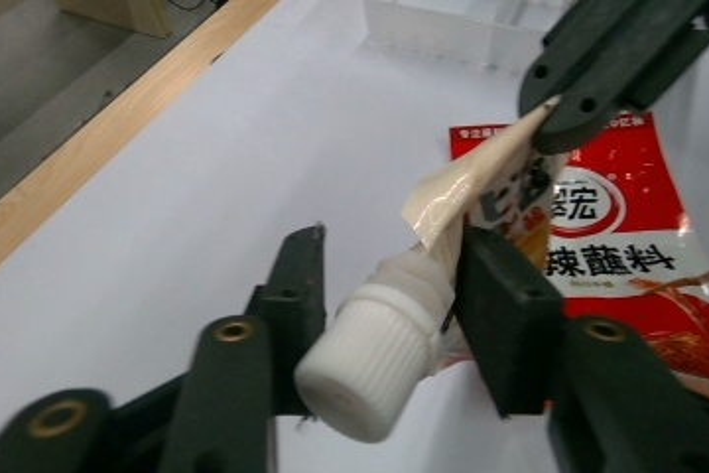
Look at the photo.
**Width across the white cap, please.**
About 19 millimeters

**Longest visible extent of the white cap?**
About 37 millimeters

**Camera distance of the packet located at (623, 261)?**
About 284 millimeters

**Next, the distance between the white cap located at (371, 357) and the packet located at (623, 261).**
About 279 millimeters

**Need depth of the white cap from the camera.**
About 72 millimeters

